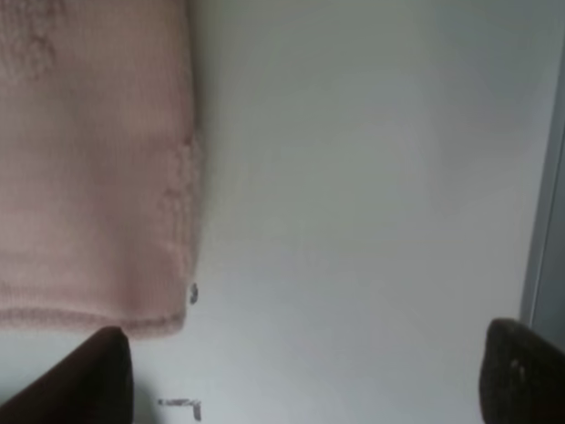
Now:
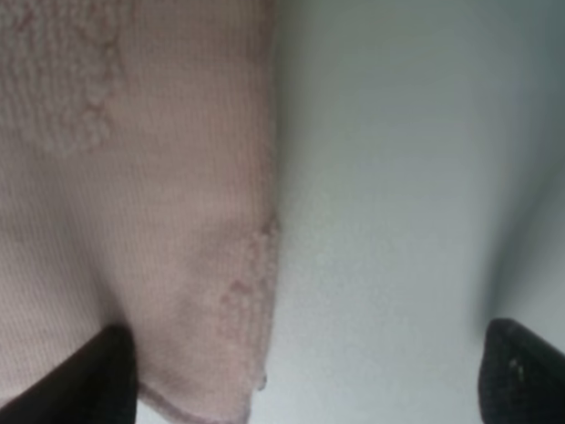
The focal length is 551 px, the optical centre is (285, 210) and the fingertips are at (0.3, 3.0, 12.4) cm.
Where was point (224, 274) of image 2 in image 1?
[157, 182]
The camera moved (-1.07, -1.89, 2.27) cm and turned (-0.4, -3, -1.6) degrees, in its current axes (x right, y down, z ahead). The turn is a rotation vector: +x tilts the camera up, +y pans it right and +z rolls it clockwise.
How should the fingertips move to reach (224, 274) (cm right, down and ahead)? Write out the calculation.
Match in image 1: (157, 182)
Lens distortion: small
Corrected for the turn = (157, 182) rotated by (0.4, 3, 1.6) degrees = (188, 175)
Parallax in y = 175 - 274 = -99 px
Pixels from centre = 175 - 210 = -35 px
Depth = (focal length * move down - pixels from centre * move ahead) / parallax = (551 * (-1.89) - (-35) * 2.27) / (-99) = (-1041.39 - (-79.45)) / (-99) = -961.94 / (-99) = 9.7 cm
Right of the camera = (x - centre x) * depth / focal length = (224 - 285) * 9.7 / 551 = -1.1 cm
Down from the camera = (y - centre y) * depth / focal length = (274 - 210) * 9.7 / 551 = 1.1 cm
From the fingertips = (right, down, depth) - fingertips = (-1.1, 1.1, 9.7) - (0.3, 3.0, 12.4) = (-1.4, -1.9, -2.7) cm
Is that point where the fingertips would close? no
